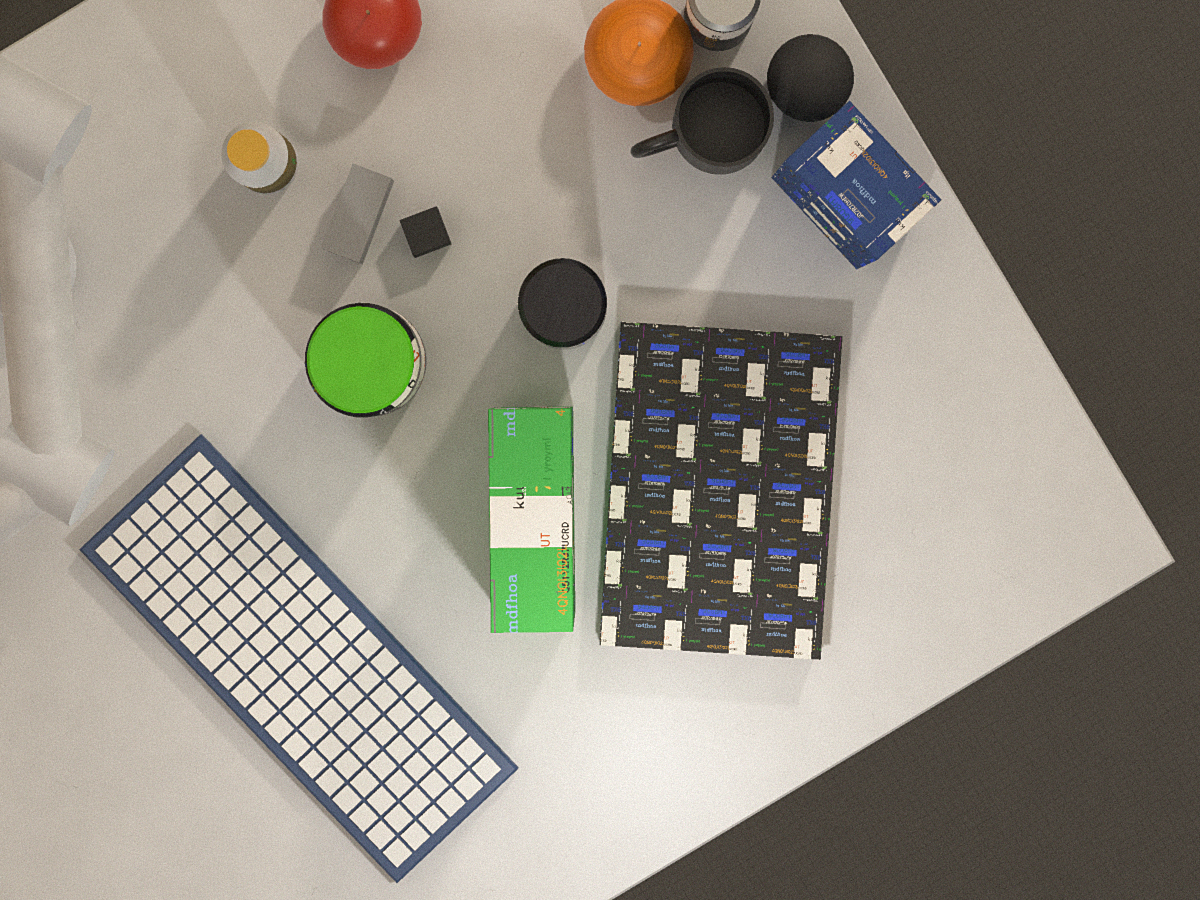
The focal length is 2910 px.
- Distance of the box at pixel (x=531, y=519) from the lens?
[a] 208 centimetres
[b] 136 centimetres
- a
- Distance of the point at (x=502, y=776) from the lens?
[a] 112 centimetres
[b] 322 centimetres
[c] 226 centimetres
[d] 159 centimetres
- c
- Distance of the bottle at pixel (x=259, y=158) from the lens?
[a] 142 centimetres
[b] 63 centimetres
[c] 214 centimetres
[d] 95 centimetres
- c
